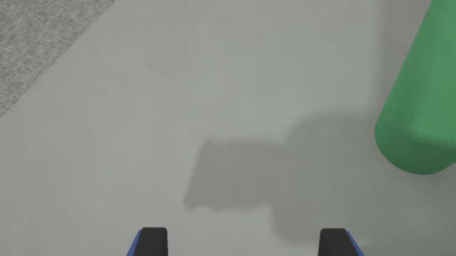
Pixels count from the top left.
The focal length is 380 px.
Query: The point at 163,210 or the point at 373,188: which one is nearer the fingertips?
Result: The point at 163,210.
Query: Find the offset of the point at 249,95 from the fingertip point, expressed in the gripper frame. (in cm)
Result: 0.9 cm to the right, then 3.8 cm up, then 10.4 cm forward.
